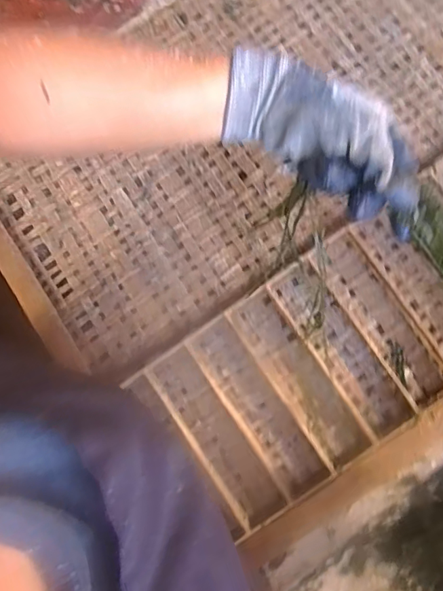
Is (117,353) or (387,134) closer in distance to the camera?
(387,134)

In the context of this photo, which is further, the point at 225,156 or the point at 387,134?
the point at 225,156

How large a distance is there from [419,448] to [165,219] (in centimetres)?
43.0

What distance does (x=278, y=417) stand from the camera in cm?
59.3

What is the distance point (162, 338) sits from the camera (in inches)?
25.32

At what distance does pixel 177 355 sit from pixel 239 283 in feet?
0.409

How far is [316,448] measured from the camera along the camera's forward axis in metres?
0.556

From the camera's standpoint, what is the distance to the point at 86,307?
0.679 meters

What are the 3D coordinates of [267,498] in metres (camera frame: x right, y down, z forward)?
(0.064, 0.242, 0.586)

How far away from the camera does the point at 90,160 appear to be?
701mm

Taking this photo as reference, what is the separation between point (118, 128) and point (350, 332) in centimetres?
35.9

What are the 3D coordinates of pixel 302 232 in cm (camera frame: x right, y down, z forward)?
(11.2, -8.1, 61.0)

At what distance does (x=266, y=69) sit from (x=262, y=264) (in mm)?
294

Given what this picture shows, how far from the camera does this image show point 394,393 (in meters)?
0.562

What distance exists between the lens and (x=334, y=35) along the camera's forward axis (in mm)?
634

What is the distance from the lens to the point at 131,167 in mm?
687

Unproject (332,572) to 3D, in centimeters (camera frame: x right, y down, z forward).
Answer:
(15.6, 36.7, 63.8)

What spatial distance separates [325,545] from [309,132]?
0.478 meters

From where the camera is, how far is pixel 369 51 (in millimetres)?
624

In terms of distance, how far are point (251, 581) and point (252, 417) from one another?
19.3 cm
